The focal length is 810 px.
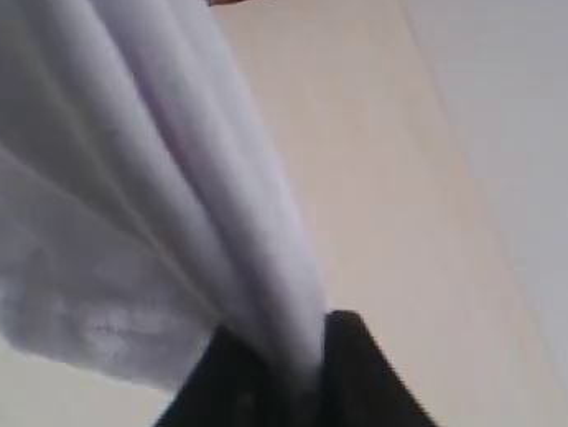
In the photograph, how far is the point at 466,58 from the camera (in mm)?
582

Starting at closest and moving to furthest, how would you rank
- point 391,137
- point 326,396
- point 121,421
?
1. point 326,396
2. point 121,421
3. point 391,137

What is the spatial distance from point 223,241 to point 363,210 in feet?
1.516

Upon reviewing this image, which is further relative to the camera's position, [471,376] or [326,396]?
[471,376]

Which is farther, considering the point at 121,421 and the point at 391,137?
the point at 391,137

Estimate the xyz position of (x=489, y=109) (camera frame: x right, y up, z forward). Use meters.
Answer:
(0.151, 0.076, 0.591)

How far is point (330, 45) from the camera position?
559 millimetres

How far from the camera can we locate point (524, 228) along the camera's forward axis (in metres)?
0.630

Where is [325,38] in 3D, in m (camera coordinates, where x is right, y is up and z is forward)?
(0.029, 0.121, 0.556)

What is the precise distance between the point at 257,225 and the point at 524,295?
0.596 meters

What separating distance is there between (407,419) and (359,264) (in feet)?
1.581

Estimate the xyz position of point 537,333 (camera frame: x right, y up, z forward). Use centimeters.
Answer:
(20.8, -9.8, 67.9)

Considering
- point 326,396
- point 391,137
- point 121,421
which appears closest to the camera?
point 326,396

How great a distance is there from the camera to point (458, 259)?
0.627 metres

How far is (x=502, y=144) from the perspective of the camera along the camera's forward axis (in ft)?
1.968

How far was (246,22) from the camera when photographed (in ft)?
1.704

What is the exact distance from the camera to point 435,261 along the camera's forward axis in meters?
0.613

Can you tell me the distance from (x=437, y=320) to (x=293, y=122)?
0.629ft

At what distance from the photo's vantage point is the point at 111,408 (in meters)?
0.472

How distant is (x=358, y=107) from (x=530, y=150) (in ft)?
0.427

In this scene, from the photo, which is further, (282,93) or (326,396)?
(282,93)

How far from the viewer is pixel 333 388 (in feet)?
0.310

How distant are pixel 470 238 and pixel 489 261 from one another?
0.029 meters
